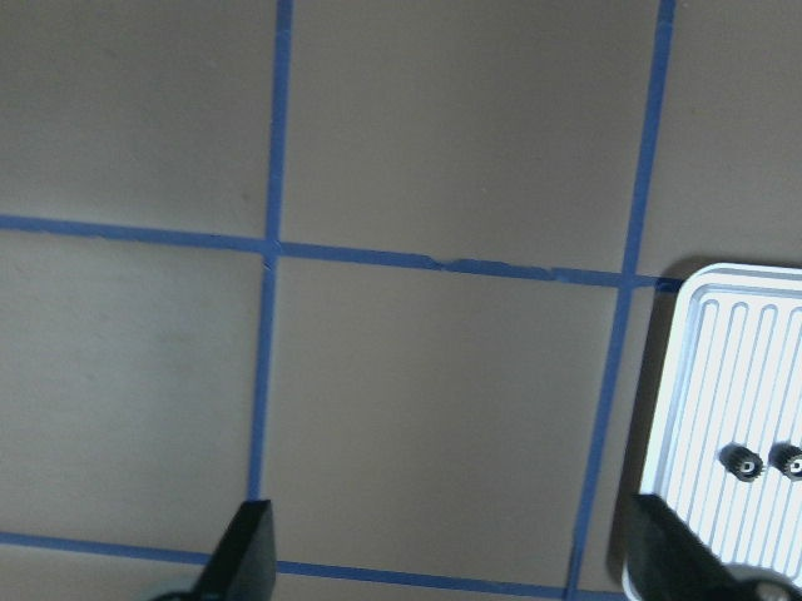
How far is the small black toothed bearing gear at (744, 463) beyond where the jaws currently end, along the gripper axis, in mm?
242 mm.

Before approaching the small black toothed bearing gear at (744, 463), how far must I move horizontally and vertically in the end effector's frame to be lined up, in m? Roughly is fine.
Right 0.23 m; down 0.08 m.

